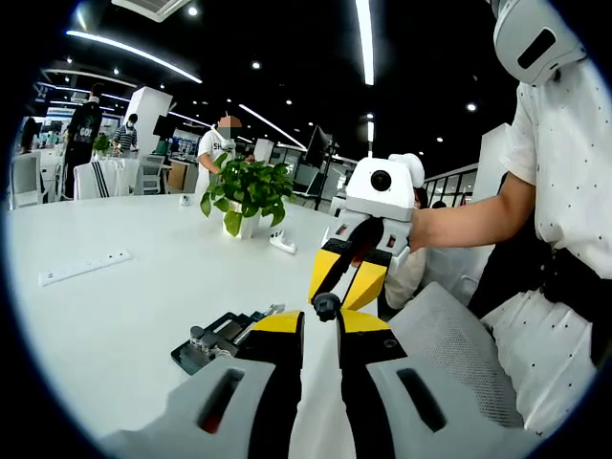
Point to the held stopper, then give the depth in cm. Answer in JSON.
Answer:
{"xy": [326, 305], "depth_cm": 12.3}

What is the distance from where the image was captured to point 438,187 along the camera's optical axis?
4.603 metres

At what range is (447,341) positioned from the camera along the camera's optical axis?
0.228 m

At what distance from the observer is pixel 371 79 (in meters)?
1.930

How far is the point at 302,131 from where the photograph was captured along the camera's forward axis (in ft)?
16.868

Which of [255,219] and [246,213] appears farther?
[255,219]

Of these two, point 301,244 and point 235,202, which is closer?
point 235,202

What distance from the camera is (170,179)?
140.87 inches

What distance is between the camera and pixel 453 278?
3.967ft

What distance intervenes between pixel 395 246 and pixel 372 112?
157.60 inches

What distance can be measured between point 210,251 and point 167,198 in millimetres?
664

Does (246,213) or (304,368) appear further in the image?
(246,213)

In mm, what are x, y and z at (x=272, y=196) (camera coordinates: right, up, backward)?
(-149, 95, -664)

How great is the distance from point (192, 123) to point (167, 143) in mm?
2862

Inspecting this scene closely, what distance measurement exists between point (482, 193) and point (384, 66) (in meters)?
2.151

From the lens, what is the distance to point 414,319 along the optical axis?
1.080 ft

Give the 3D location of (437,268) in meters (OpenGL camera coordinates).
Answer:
(0.911, -0.327, -1.307)

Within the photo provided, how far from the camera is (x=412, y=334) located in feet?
0.999
